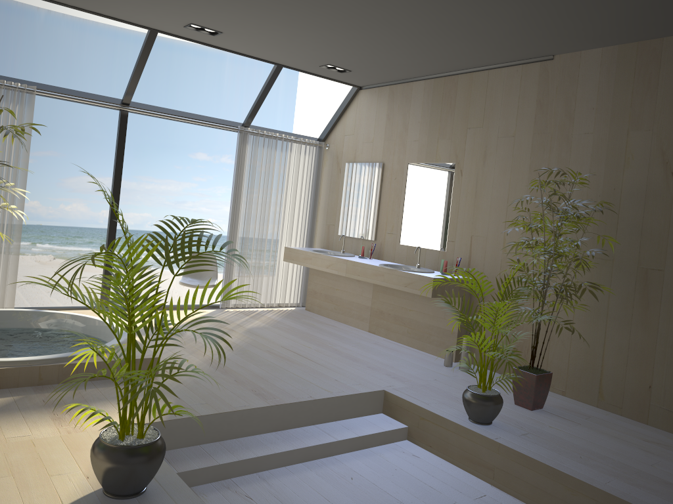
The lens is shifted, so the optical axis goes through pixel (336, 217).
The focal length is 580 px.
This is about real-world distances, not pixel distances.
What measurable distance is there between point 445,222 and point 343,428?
2.49 m

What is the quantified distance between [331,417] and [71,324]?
244cm

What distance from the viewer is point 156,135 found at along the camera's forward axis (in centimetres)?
1608

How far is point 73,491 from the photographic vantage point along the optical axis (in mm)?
2389

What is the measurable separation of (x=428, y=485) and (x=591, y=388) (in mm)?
1764

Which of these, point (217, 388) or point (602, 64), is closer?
point (217, 388)

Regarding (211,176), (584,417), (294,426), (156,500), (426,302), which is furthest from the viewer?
(211,176)

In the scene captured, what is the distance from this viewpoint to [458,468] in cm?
365

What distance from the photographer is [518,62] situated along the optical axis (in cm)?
515

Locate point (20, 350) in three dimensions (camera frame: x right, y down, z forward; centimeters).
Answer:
(-229, 96, 421)

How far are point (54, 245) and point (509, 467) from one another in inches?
564

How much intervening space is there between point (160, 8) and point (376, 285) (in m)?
3.40

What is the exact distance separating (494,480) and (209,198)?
46.6 ft

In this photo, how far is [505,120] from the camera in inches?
205

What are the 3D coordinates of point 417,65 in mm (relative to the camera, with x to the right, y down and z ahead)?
(791, -1476, 5672)

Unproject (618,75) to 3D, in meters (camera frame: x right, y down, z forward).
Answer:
(2.15, -1.08, 4.43)

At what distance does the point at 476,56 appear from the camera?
5158 millimetres

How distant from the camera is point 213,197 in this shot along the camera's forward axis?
16.7 metres

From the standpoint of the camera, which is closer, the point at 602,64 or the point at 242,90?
the point at 602,64

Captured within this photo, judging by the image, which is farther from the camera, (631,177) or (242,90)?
(242,90)

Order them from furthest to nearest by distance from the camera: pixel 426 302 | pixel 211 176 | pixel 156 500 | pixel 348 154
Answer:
1. pixel 211 176
2. pixel 348 154
3. pixel 426 302
4. pixel 156 500

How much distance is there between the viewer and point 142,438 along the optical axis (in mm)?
2421

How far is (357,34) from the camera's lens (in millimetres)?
4875
